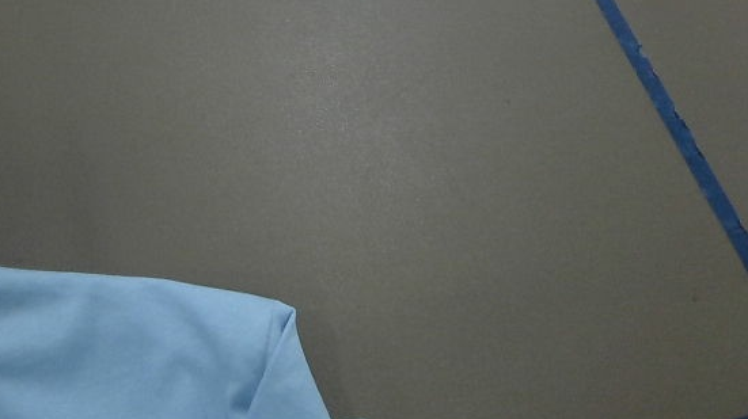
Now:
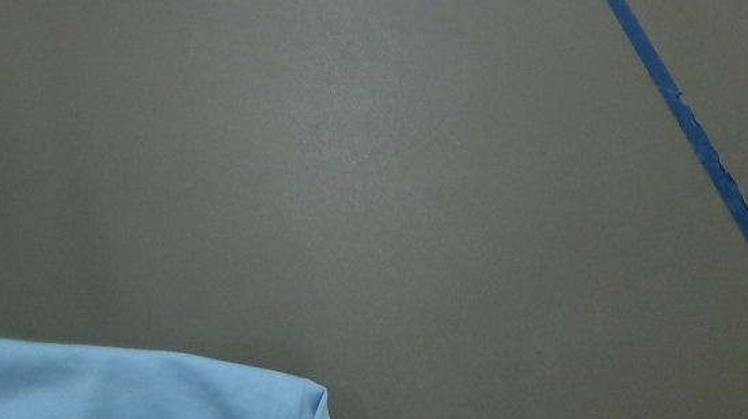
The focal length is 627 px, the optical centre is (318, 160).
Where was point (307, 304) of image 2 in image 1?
[279, 236]
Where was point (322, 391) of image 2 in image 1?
[290, 311]
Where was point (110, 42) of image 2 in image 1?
out of view
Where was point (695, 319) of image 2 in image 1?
[643, 251]
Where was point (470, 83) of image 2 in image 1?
[438, 36]
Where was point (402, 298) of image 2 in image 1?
[369, 232]
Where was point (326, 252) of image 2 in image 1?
[298, 190]
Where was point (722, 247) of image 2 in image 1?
[672, 187]
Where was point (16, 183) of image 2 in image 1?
[7, 126]
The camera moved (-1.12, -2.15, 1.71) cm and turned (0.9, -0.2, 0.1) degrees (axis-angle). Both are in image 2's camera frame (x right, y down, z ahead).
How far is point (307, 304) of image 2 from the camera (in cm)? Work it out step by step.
Same point in image 1: (279, 236)
Lens distortion: small
Corrected for the turn = (279, 236) rotated by (-0.9, 0.2, -0.1) degrees = (281, 246)
Shift in y = 246 - 304 = -58 px
Pixels from centre = 246 - 160 = 86 px
Depth = (focal length · move down - pixels from centre · move ahead) / shift = (627 · (-2.15) - 86 · 1.71) / (-58) = (-1348.05 - 147.06) / (-58) = -1495.11 / (-58) = 25.8 cm
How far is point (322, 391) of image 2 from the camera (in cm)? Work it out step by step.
Same point in image 1: (290, 311)
Lens distortion: small
Corrected for the turn = (290, 311) rotated by (-0.9, 0.2, -0.1) degrees = (292, 321)
Shift in y = 321 - 391 = -70 px
Pixels from centre = 321 - 160 = 161 px
Depth = (focal length · move down - pixels from centre · move ahead) / shift = (627 · (-2.15) - 161 · 1.71) / (-70) = (-1348.05 - 275.31) / (-70) = -1623.36 / (-70) = 23.2 cm
